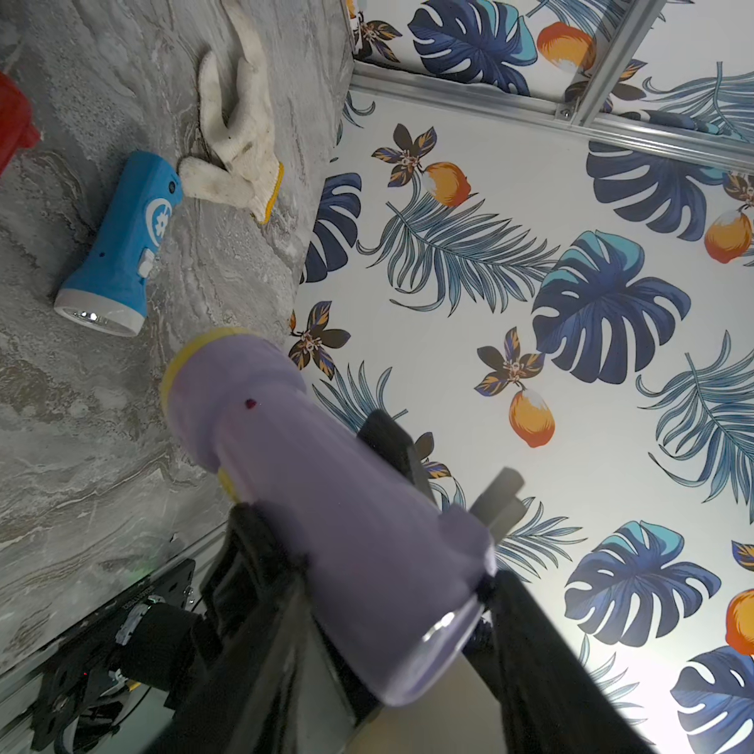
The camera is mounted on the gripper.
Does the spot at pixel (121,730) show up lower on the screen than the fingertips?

yes

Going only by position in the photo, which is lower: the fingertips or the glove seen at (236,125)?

the fingertips

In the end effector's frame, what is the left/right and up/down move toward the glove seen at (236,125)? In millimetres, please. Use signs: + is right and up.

[-146, 91]

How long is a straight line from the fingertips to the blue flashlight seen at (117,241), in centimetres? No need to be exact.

28

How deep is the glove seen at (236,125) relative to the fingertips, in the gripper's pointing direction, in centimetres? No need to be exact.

36

